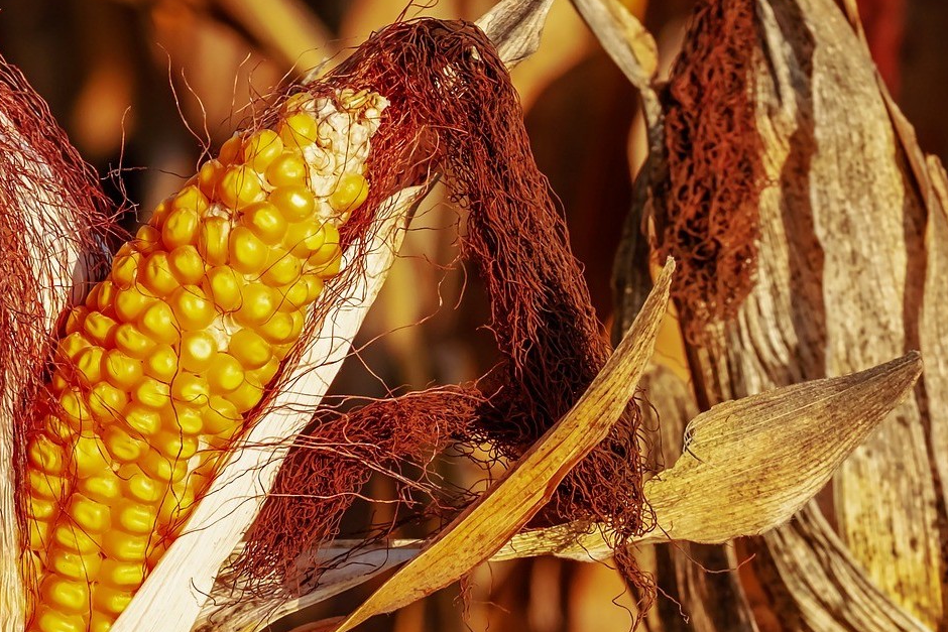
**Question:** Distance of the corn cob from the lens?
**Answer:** Relative to the camera, the corn cob sits at a depth of 18.1 inches.

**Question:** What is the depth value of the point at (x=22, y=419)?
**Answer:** Seen from the camera, the point at (x=22, y=419) lies at a depth of 18.6 inches.

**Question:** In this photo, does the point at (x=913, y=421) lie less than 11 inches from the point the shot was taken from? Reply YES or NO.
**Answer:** NO.

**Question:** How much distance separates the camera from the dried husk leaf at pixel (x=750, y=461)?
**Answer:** From where the picture was taken, the dried husk leaf at pixel (x=750, y=461) is about 19.6 inches away.

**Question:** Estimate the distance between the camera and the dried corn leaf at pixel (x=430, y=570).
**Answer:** The depth of the dried corn leaf at pixel (x=430, y=570) is 18.1 inches.

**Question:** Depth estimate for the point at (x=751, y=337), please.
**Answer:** The depth of the point at (x=751, y=337) is 23.1 inches.

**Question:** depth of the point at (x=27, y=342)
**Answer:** Seen from the camera, the point at (x=27, y=342) lies at a depth of 18.7 inches.

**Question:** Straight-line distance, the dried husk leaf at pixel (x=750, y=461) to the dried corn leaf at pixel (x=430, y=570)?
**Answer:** The straight-line distance between the dried husk leaf at pixel (x=750, y=461) and the dried corn leaf at pixel (x=430, y=570) is 3.2 inches.

